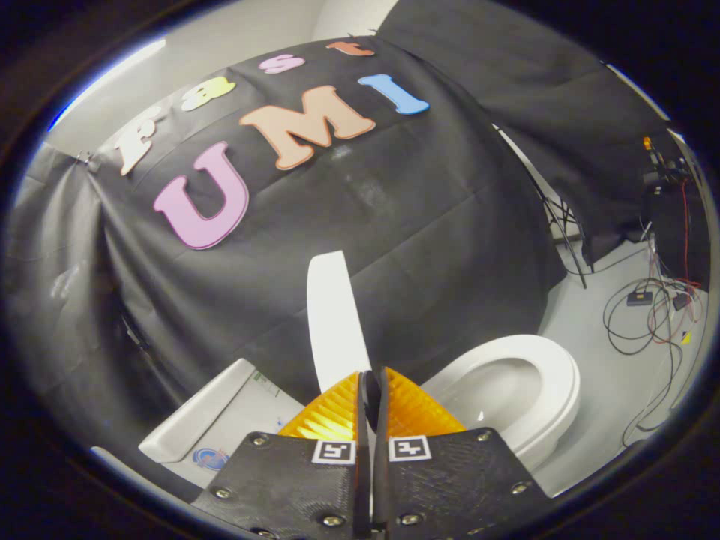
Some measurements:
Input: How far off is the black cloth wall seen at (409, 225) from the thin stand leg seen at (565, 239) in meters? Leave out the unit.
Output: 0.766
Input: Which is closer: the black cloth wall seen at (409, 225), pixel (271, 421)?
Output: pixel (271, 421)
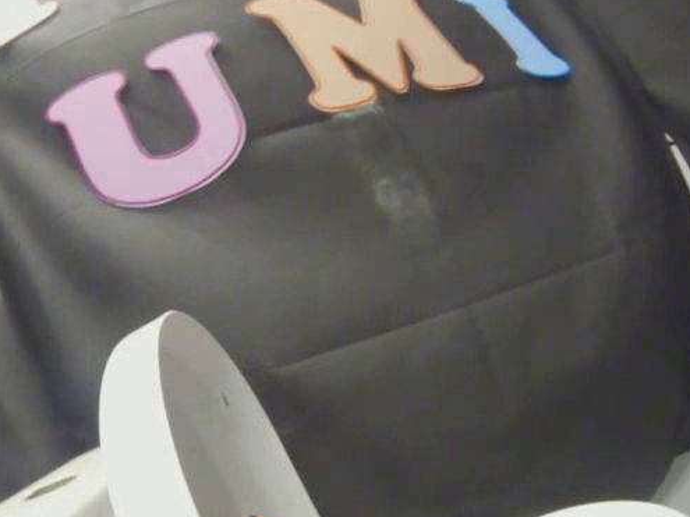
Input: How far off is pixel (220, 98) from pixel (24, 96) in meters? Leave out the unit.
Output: 0.398
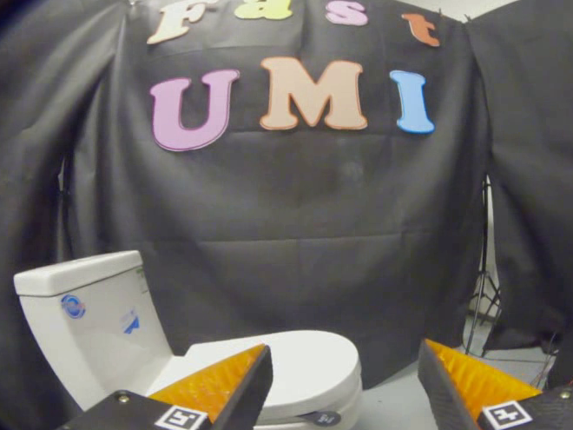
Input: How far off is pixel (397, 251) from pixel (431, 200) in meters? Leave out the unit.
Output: 0.246
